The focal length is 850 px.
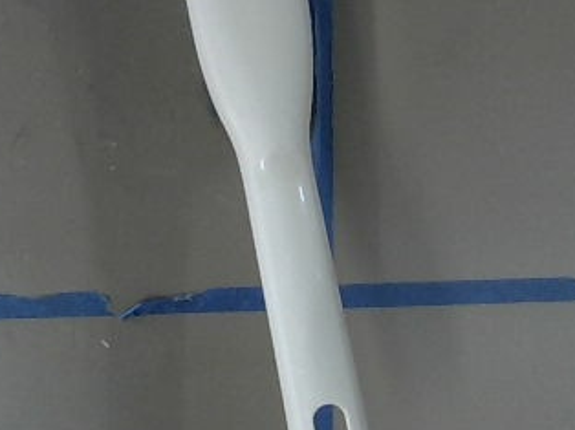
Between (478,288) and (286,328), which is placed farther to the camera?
(478,288)

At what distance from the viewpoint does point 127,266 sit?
0.323m

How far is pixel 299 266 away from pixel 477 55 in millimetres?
126

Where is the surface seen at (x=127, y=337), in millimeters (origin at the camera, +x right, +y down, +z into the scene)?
(-63, 48, 326)

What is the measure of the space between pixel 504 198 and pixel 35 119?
0.184 meters

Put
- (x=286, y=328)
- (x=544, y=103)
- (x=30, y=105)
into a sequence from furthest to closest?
(x=544, y=103) > (x=30, y=105) > (x=286, y=328)

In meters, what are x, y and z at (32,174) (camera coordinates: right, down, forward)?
(-0.097, -0.015, 0.314)

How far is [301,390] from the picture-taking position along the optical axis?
0.257 meters

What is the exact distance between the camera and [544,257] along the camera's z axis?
0.348m

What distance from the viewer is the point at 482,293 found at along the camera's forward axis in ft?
1.135

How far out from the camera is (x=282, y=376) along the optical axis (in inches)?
10.27

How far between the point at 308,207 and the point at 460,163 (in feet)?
0.309

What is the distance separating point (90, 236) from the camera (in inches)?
12.61

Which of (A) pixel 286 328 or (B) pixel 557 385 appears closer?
(A) pixel 286 328

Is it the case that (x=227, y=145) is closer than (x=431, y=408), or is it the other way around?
(x=227, y=145)

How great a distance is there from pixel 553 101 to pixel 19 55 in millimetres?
206

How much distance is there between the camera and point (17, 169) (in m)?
0.313

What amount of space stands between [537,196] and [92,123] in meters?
0.177

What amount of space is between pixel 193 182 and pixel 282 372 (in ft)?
0.311

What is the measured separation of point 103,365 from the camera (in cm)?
32.6

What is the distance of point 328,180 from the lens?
33.1 centimetres

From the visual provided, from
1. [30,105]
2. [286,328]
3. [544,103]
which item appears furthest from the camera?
[544,103]

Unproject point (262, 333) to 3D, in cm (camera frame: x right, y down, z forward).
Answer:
(-1.0, 4.7, 33.4)
